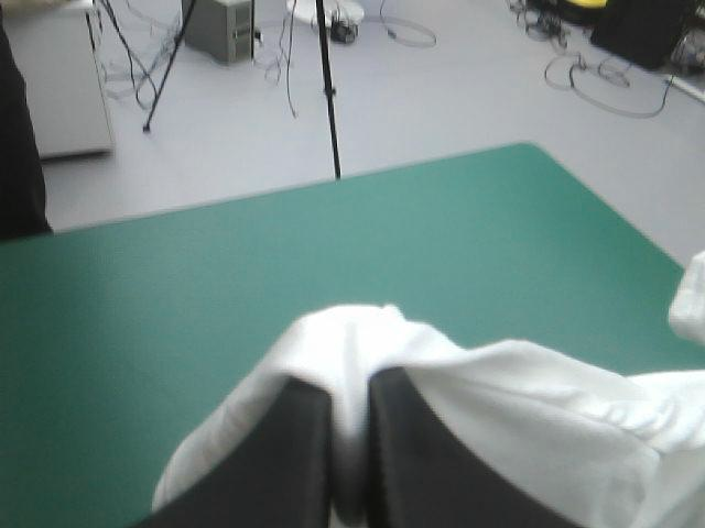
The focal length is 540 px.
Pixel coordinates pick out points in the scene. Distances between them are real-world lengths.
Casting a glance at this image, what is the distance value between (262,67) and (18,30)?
1256mm

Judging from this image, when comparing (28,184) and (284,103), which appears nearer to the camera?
(28,184)

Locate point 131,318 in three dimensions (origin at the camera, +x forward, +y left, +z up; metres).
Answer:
(0.643, 0.255, -0.096)

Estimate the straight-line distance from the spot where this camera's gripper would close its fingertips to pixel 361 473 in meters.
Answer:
0.02

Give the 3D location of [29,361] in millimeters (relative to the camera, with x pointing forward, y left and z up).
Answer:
(587, 341, -133)

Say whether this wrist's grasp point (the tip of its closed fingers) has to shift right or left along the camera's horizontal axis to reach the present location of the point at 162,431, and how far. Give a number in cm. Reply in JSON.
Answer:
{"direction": "left", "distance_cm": 18.8}

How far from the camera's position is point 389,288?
727 millimetres

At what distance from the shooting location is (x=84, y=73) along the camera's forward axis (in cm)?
187.0

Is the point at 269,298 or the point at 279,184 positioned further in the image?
the point at 279,184

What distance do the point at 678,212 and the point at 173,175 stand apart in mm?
2096

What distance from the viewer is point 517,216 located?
2.866ft

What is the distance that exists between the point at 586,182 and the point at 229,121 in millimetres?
1595

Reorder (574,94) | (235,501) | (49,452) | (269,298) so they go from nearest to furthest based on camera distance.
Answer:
(235,501)
(49,452)
(269,298)
(574,94)

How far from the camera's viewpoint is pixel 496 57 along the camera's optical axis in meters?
3.21

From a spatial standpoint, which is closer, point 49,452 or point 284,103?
point 49,452

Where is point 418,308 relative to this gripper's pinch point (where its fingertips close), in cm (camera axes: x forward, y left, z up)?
(58.7, -8.8, -6.2)

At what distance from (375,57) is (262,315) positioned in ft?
8.51

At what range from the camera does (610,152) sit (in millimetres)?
2625

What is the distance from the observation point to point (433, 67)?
9.896 feet

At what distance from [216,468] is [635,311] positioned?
79.6 cm

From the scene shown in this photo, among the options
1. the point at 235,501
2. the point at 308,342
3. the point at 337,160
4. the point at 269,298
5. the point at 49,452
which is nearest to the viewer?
the point at 235,501

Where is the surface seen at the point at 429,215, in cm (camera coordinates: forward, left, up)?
(84.9, -12.5, 3.4)

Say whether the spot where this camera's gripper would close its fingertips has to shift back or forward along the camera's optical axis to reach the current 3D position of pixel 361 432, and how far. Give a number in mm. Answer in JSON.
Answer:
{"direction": "back", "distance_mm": 28}

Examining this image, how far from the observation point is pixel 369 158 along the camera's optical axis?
91.89 inches

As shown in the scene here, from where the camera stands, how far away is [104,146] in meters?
2.09

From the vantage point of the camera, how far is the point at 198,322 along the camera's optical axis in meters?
0.65

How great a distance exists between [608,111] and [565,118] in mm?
298
